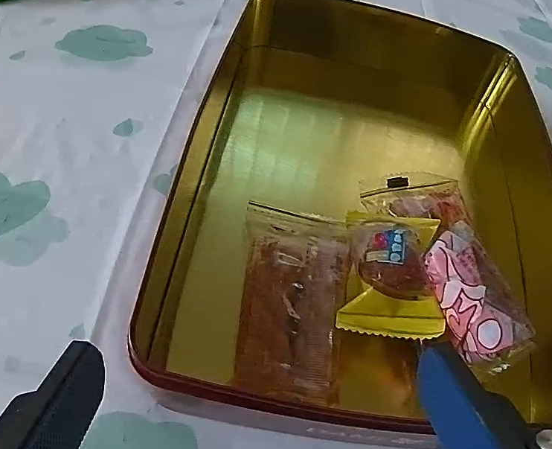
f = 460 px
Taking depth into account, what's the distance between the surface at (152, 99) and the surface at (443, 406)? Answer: About 232 millimetres.
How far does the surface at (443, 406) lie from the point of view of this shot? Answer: About 97 millimetres.
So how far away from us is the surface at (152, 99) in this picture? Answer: About 262 millimetres.
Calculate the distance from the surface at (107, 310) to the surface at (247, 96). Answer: About 152 millimetres.
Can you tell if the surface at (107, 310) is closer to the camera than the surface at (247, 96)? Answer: Yes.
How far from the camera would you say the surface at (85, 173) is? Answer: About 226 millimetres.
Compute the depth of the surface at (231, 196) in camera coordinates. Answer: About 228 millimetres.
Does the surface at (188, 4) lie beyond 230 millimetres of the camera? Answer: Yes.
